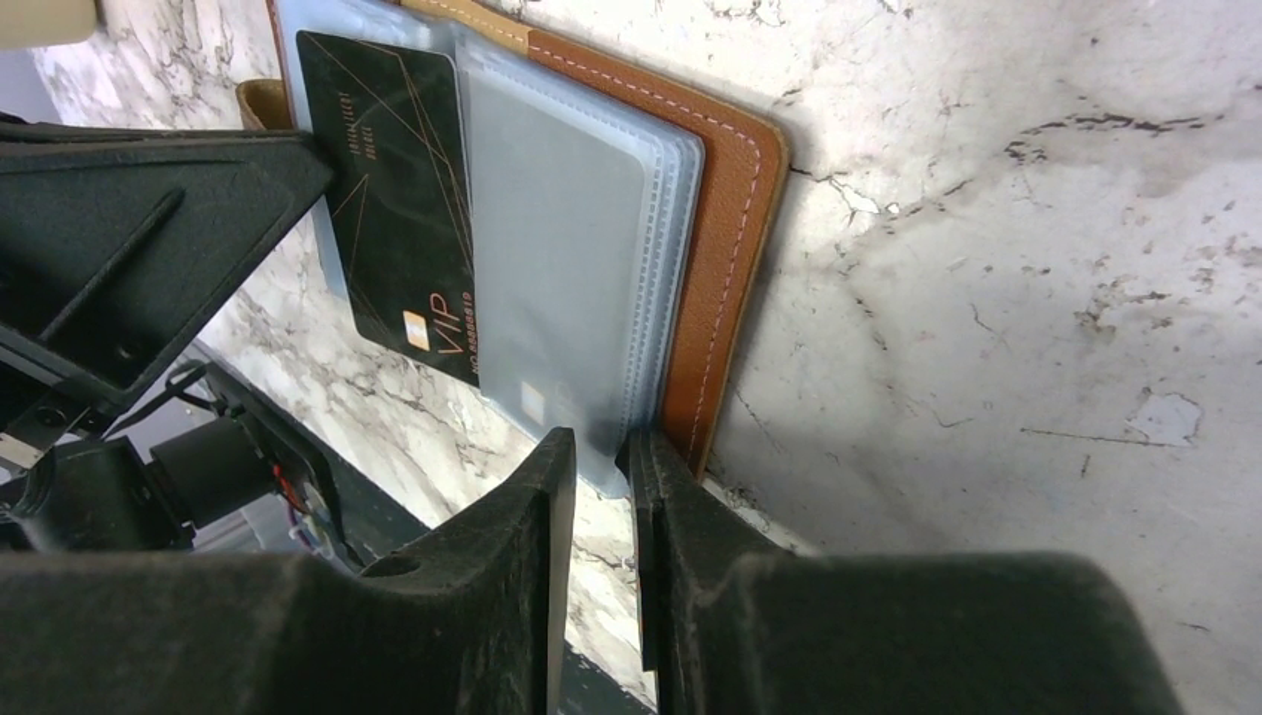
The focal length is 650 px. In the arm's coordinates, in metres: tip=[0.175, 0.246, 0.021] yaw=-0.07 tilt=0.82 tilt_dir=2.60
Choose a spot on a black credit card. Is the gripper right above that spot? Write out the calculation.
Black credit card: pixel (383, 100)
Where the gripper would land: (606, 441)
Offset right in the picture ≈ -0.061 m
Offset up in the picture ≈ 0.069 m
Picture right, in the arm's axes = (cos(yaw), sin(yaw)) = (cos(-0.07), sin(-0.07)) = (0.998, -0.070)
Picture up, in the arm's axes = (-sin(yaw), cos(yaw)) = (0.070, 0.998)
Move = offset right · picture right + offset up · picture up = -0.061 · (0.998, -0.070) + 0.069 · (0.070, 0.998) = (-0.056, 0.073) m
New position = tip + move = (0.175, 0.246) + (-0.056, 0.073) = (0.119, 0.319) m
Distance to move = √((-0.056)² + 0.073²) = 0.092 m
Lined up (within 0.02 m)? 0.092 ≥ 0.02, so no
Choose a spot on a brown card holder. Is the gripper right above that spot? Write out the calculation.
Brown card holder: pixel (747, 149)
Where the gripper would land: (606, 441)
Offset right in the picture ≈ 0.028 m
Offset up in the picture ≈ 0.069 m
Picture right, in the arm's axes = (cos(yaw), sin(yaw)) = (cos(-0.07), sin(-0.07)) = (0.998, -0.070)
Picture up, in the arm's axes = (-sin(yaw), cos(yaw)) = (0.070, 0.998)
Move = offset right · picture right + offset up · picture up = 0.028 · (0.998, -0.070) + 0.069 · (0.070, 0.998) = (0.033, 0.067) m
New position = tip + move = (0.175, 0.246) + (0.033, 0.067) = (0.208, 0.313) m
Distance to move = √(0.033² + 0.067²) = 0.075 m
Lined up (within 0.02 m)? 0.075 ≥ 0.02, so no
